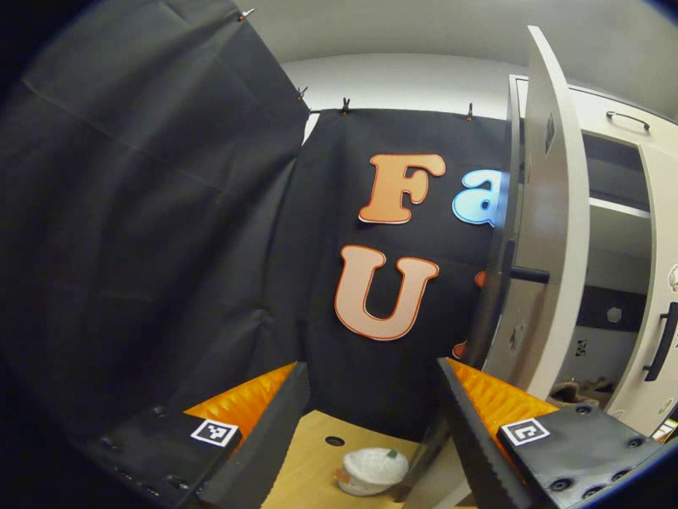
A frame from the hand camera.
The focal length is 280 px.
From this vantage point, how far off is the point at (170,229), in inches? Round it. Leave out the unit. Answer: 22
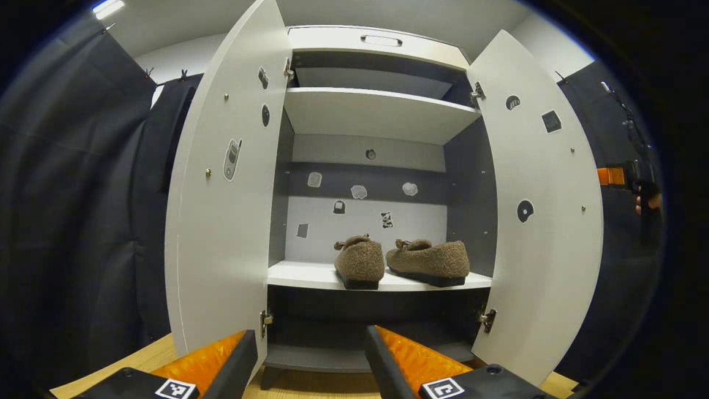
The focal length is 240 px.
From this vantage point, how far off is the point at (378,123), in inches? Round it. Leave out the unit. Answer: 25
